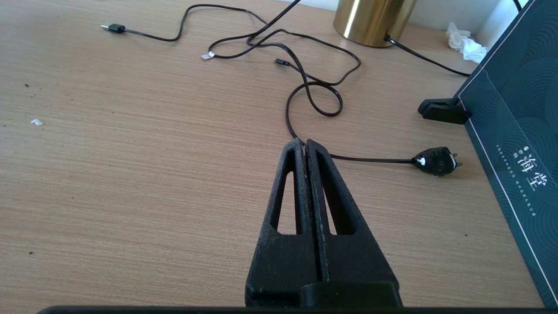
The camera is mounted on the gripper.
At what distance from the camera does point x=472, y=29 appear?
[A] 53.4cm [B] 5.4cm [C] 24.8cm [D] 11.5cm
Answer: [A]
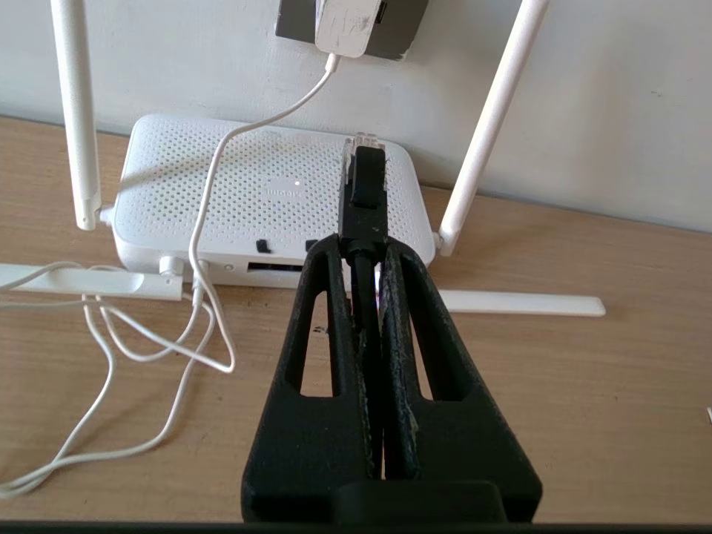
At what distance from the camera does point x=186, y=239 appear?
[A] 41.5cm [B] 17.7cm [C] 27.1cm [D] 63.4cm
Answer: [C]
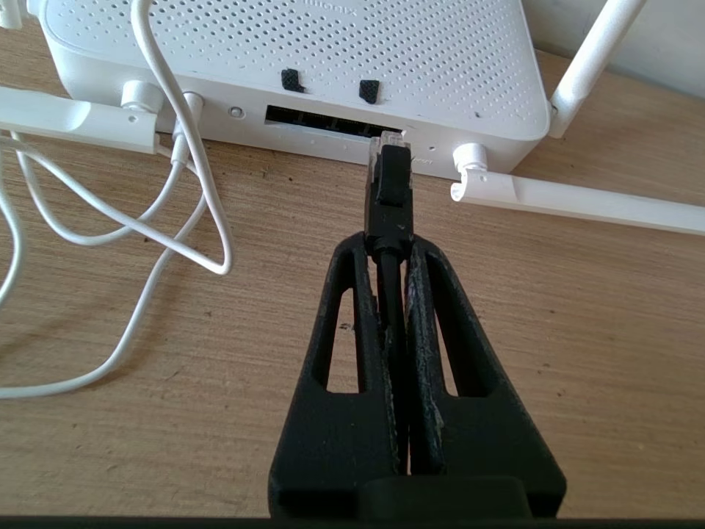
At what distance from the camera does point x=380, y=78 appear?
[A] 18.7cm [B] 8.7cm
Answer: [A]
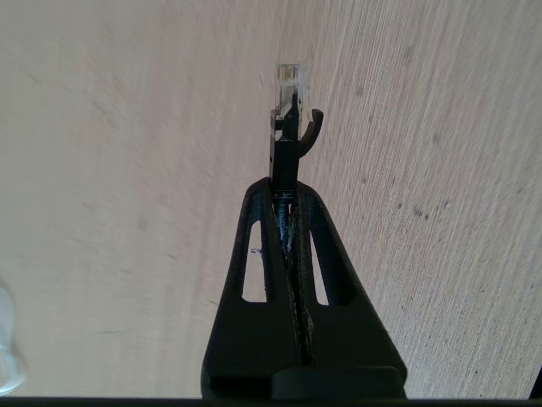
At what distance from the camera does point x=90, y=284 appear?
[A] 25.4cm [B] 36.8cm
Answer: [A]
